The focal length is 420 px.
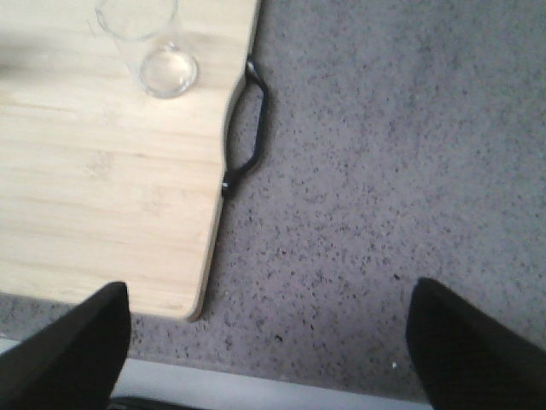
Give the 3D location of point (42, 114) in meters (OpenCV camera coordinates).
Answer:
(-0.166, -0.058, 0.298)

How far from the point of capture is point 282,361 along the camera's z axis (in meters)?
0.24

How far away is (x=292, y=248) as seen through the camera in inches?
10.65

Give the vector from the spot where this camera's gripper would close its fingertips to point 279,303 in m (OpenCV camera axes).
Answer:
(0.001, 0.034, 0.140)

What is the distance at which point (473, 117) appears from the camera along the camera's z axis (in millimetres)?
307

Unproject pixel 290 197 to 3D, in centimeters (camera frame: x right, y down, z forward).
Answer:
(1.0, 0.1, 28.5)

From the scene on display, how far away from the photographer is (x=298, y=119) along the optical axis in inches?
12.23

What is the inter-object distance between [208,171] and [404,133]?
5.64 inches

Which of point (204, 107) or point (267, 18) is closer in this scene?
point (204, 107)

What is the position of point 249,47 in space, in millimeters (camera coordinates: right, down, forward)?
(-21, -113, 320)

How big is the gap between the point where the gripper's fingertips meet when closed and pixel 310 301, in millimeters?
145

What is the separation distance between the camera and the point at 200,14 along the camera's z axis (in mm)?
330

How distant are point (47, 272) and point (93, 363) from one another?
0.19 metres

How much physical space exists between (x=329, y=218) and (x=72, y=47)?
9.21 inches

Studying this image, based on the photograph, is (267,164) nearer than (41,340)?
No

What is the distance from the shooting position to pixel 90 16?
33.3cm

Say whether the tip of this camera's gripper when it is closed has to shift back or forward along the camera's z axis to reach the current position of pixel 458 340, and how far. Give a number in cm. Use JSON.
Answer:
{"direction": "back", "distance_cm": 2.6}

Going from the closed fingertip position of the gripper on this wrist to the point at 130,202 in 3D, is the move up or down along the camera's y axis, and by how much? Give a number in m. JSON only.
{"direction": "up", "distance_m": 0.028}

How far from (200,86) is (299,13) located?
115 millimetres

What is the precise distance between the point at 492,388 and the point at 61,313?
25.3cm

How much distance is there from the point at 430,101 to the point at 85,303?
0.934 ft

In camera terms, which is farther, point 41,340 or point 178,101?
point 178,101

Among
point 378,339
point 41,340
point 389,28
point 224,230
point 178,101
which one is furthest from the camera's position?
point 389,28

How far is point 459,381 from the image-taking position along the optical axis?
9.2 cm

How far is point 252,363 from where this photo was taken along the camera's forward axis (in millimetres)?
244

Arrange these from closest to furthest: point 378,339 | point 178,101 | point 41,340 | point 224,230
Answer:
1. point 41,340
2. point 378,339
3. point 224,230
4. point 178,101

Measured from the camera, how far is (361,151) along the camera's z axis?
11.74 inches
